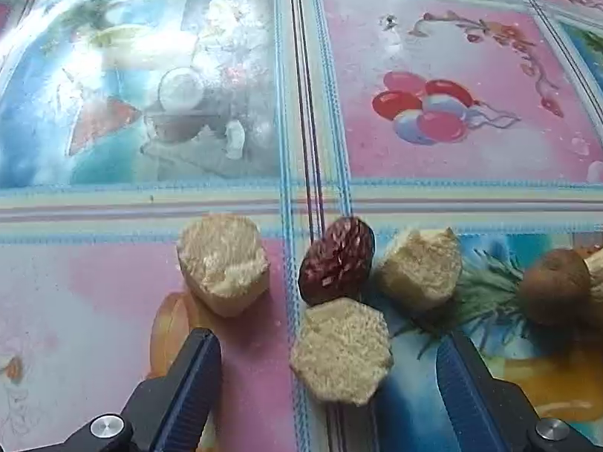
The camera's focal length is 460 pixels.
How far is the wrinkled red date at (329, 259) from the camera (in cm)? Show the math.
True size ≈ 1.9 cm
Edge pixels: (308, 249), (368, 279)
Apparent size = √((368 - 308)² + (279 - 249)²) = 67 px
Distance from the camera = focal length · true size / apparent size = 460 · 1.9 / 67 = 13.0 cm
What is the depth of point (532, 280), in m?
0.14
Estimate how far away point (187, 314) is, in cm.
13.2
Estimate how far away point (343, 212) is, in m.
0.15
